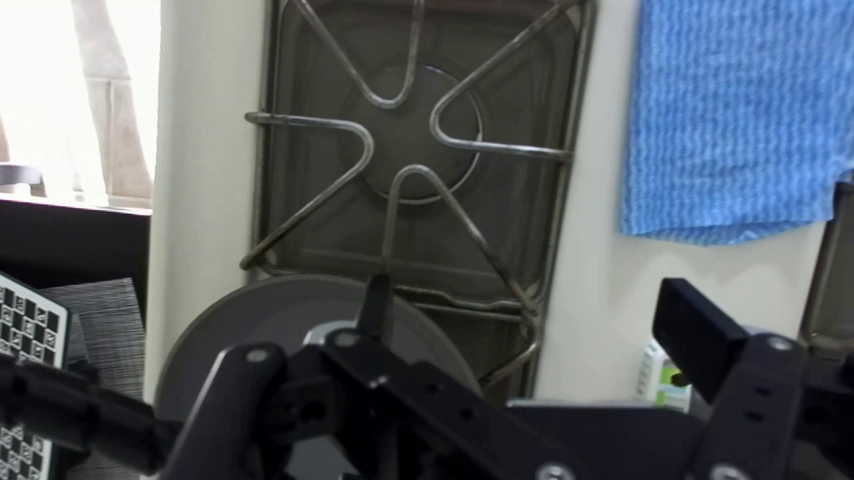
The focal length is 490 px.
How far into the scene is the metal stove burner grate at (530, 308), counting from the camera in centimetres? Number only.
31.7
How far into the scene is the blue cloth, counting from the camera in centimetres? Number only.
31.3
